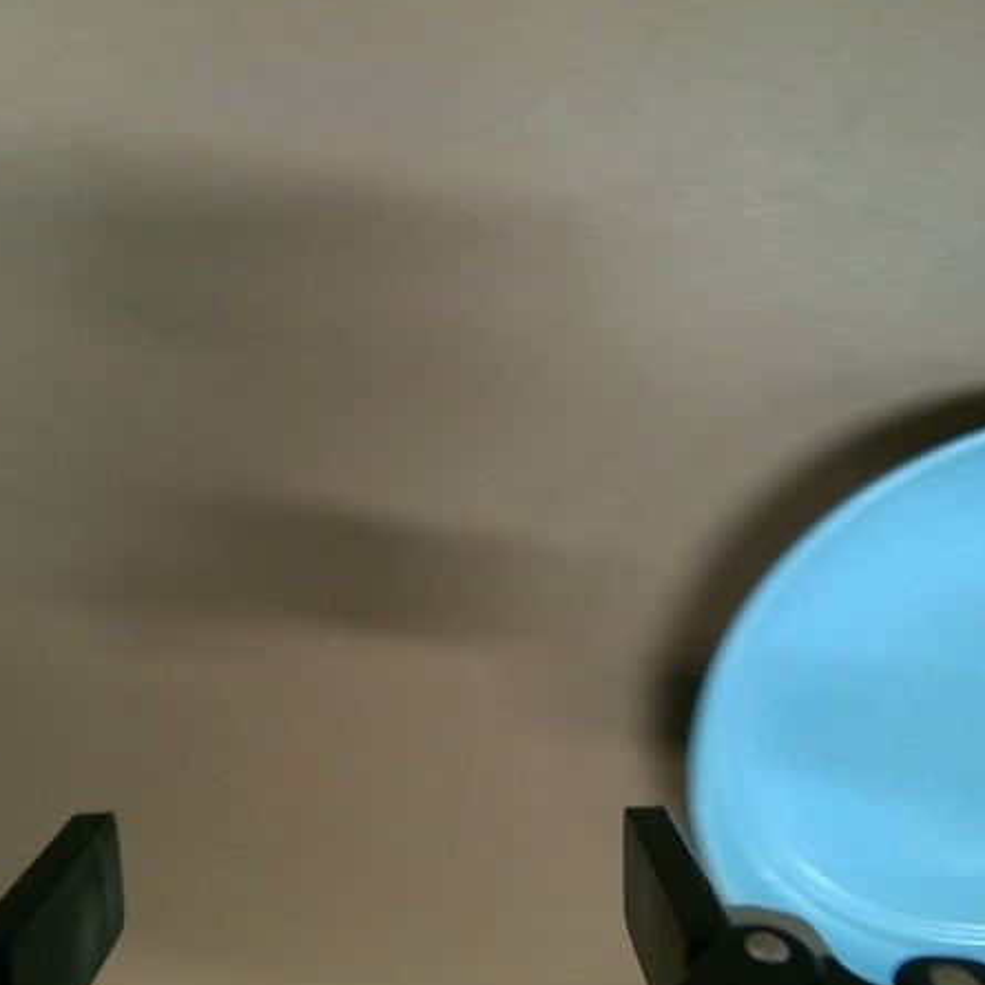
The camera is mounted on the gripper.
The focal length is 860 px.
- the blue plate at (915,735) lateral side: Right.
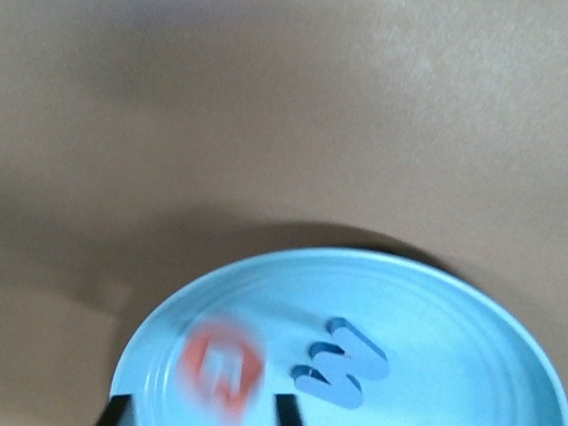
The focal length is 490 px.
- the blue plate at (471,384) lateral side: Right.
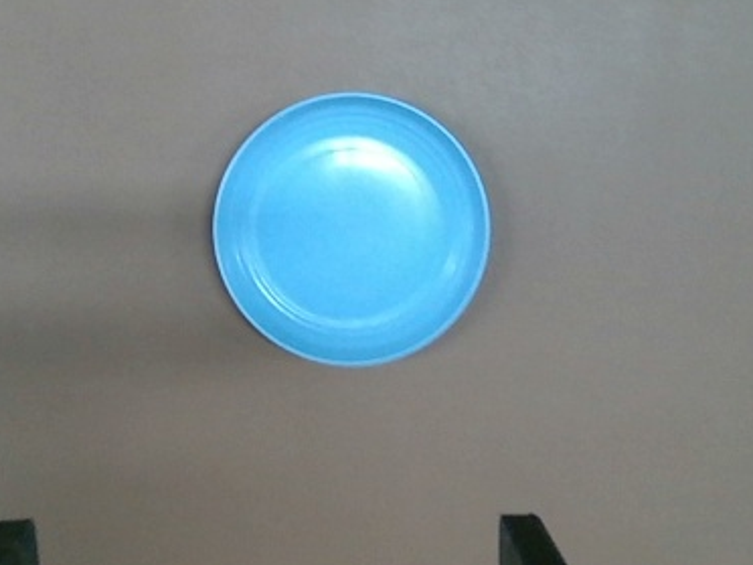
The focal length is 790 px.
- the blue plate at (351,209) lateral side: Right.
